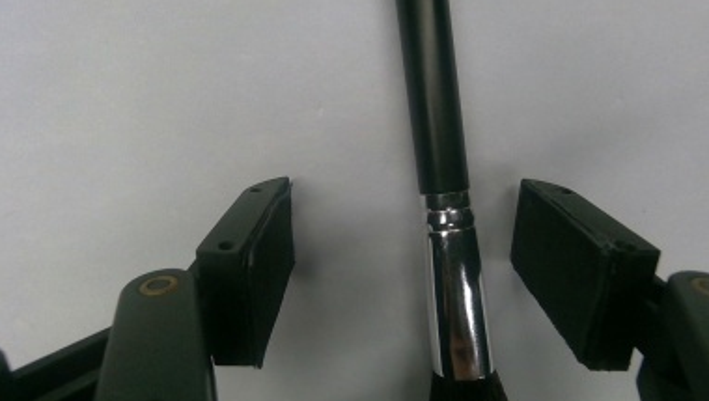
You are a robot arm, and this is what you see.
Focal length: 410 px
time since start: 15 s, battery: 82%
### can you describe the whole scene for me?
a brush with a black handle and a shiny silver metal collar lies on a plain grey surface, with its dark bristles just cut off at the bottom of the view. two dark gripper fingers are open on either side of it. nothing else is around.

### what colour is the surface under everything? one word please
grey

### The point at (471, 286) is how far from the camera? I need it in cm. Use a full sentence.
Measured from the camera, the point at (471, 286) is 8.6 centimetres away.

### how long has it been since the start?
it's been 15 seconds since the start.

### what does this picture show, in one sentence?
it shows an open black robot gripper with a black and silver brush lying between its fingers on a plain pale surface.

